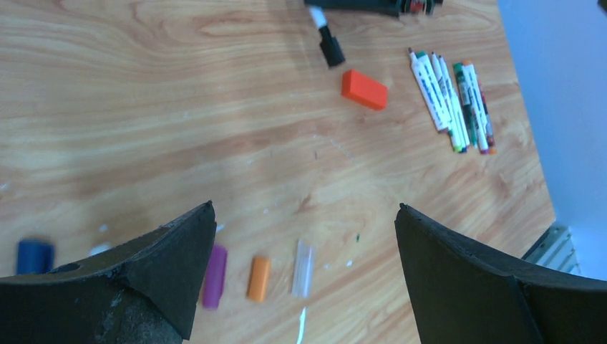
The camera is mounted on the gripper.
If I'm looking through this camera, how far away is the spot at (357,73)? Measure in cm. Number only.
30.2
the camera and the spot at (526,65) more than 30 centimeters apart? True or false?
true
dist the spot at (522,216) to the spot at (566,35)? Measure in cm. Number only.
31.8
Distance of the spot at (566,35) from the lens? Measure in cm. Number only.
51.9
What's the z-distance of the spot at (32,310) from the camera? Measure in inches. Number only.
2.0
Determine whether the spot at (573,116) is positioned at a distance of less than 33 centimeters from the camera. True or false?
false
